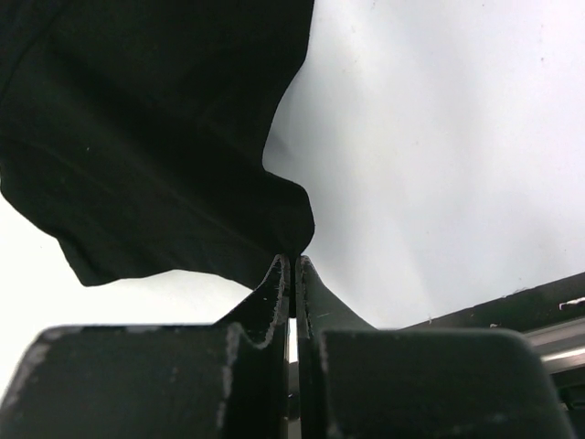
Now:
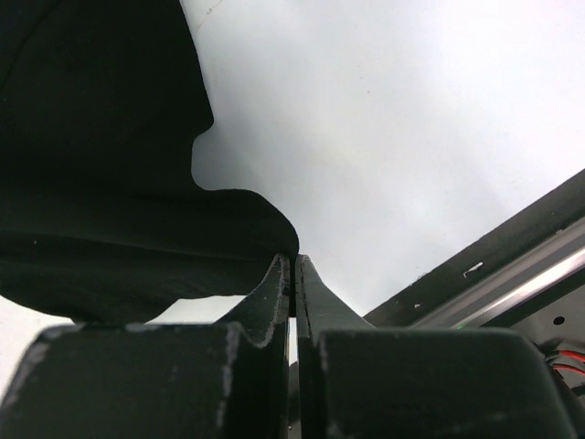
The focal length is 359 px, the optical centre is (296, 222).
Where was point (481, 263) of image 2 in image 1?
[584, 299]
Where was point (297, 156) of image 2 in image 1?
[432, 114]
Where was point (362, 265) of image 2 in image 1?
[458, 259]
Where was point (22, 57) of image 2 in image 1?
out of view
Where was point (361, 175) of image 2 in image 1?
[496, 154]
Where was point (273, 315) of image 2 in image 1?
on the gripper
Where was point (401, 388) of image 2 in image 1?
on the gripper
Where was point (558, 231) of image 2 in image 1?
out of view
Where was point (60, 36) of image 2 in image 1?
out of view
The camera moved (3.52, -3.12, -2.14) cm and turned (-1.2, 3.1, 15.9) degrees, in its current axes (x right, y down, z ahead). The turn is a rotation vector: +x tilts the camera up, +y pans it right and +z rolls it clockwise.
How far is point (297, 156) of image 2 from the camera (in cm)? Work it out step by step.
Match in image 1: (432, 114)
Lens distortion: small
Without the rotation = (432, 114) rotated by (1.2, -3.1, -15.9) degrees = (376, 77)
Parallax in x = 376 − 297 = 79 px
Pixels from centre = 376 − 296 = 80 px
Depth = (focal length × move right − pixels from centre × move ahead) / parallax = (359 × 3.52 − 80 × (-2.14)) / 79 = (1263.68 − (-171.2)) / 79 = 1434.88 / 79 = 18.2 cm
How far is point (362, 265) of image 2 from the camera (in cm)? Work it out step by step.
Match in image 1: (458, 259)
Lens distortion: small
Without the rotation = (458, 259) rotated by (1.2, -3.1, -15.9) degrees = (438, 209)
Parallax in x = 438 − 362 = 76 px
Pixels from centre = 438 − 296 = 142 px
Depth = (focal length × move right − pixels from centre × move ahead) / parallax = (359 × 3.52 − 142 × (-2.14)) / 76 = (1263.68 − (-303.88)) / 76 = 1567.56 / 76 = 20.6 cm
